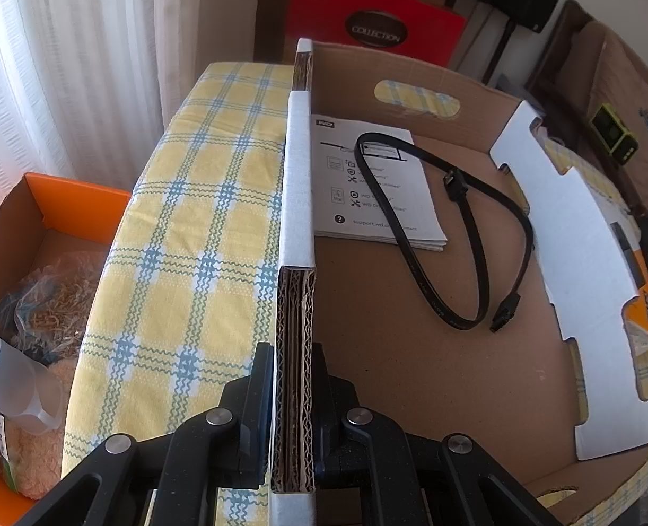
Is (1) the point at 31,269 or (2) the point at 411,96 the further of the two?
(1) the point at 31,269

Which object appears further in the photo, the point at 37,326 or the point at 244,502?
the point at 37,326

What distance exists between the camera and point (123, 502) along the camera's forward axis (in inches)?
1.78

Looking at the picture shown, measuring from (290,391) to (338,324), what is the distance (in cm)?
6.3

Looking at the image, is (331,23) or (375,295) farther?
(331,23)

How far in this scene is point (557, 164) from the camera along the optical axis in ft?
0.594

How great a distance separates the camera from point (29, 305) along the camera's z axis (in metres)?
0.195

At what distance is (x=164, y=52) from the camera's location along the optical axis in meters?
0.237

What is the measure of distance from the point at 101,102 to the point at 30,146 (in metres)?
0.090

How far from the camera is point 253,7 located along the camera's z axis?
0.363m

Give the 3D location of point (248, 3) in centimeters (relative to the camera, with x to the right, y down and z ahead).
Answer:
(-9.3, -37.0, 34.8)

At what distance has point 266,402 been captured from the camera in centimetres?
8.1

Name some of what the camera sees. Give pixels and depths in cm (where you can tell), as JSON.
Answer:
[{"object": "black cable", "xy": [476, 247]}, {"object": "open cardboard box", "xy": [396, 380], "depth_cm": 13.0}, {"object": "white cardboard insert", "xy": [582, 274]}, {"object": "white leaflet", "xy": [343, 181], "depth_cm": 18.0}]

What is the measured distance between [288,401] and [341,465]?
21mm

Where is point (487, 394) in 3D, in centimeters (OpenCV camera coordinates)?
(7.9, 6.1, 13.3)

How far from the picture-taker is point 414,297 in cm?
15.3

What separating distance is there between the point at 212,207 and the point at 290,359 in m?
0.110

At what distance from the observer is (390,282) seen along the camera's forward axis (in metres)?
0.154
